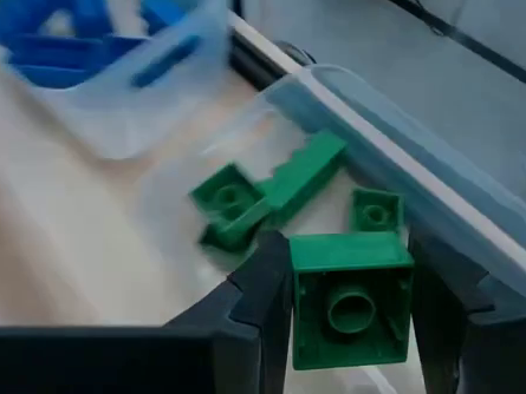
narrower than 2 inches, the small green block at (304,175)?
Yes
